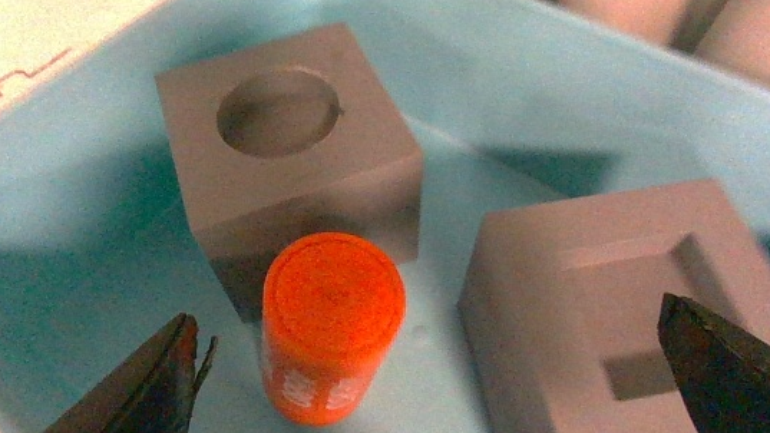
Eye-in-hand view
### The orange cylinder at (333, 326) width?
about 0.041m

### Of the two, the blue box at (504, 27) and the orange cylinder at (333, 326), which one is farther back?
the blue box

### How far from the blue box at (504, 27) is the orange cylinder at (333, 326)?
about 0.163m

